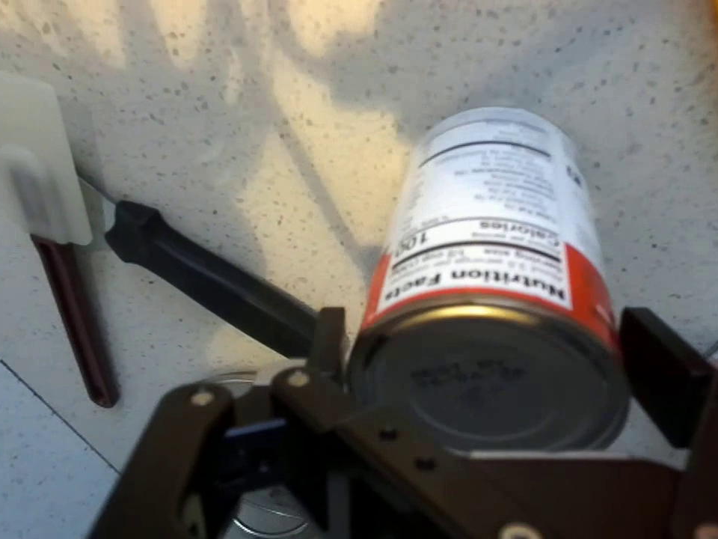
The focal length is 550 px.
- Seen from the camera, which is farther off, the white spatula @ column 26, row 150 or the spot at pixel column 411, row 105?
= white spatula @ column 26, row 150
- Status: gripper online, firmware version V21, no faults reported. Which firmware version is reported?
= The reported firmware version is V21.
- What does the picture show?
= A dark gripper is around a labelled can lying on a speckled surface, with a pale-bladed spatula and a black-handled utensil to the left.
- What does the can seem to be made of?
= The can seems to be made of metal.
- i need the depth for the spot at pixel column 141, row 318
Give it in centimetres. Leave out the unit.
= 34.5
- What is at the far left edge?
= It looks like a spatula with a whitish blade and a dark reddish-brown handle.
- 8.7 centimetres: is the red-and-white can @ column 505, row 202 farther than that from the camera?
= Yes
